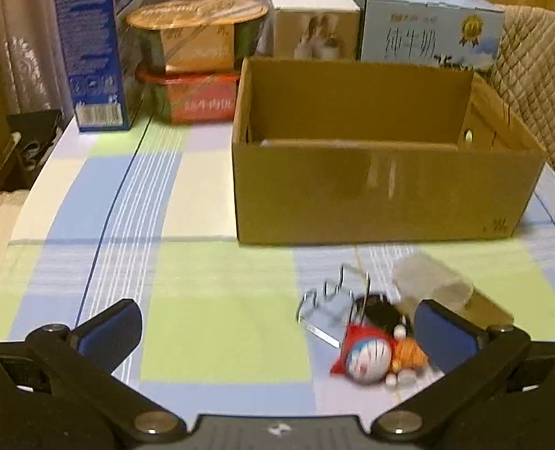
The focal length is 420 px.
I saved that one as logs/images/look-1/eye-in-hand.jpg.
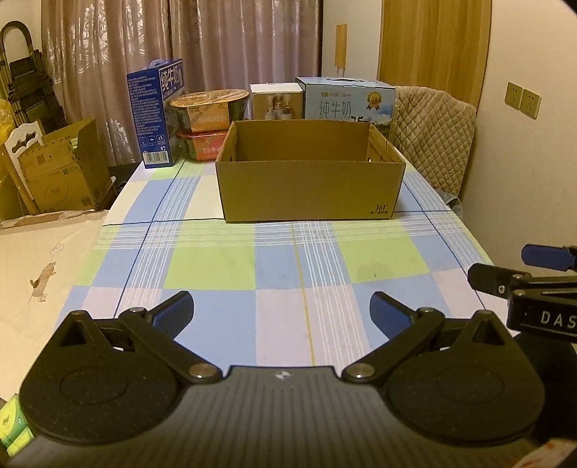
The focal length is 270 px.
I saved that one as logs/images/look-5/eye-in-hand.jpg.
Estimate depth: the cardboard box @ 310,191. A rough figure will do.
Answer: 46 cm
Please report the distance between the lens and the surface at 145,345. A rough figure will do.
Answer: 7 cm
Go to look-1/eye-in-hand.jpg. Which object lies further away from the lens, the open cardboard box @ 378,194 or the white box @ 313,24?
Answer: The white box
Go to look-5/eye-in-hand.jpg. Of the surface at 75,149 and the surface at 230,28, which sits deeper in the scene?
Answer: The surface at 230,28
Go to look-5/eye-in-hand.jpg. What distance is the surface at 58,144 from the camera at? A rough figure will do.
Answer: 84 cm
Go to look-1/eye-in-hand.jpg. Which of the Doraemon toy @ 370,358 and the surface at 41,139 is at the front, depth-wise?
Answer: The Doraemon toy @ 370,358
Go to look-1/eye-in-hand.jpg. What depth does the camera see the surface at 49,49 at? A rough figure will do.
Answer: 140 cm
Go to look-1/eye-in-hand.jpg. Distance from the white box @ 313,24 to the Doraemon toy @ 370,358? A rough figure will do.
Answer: 47 cm
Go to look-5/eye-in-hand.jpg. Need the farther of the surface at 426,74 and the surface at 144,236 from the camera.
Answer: The surface at 426,74
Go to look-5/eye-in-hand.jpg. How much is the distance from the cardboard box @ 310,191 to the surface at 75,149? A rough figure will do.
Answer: 108 cm
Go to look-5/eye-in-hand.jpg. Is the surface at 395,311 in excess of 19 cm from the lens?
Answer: No
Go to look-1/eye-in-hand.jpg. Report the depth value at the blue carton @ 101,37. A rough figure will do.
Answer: 50 cm
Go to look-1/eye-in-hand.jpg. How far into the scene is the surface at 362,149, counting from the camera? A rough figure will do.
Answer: 36 cm
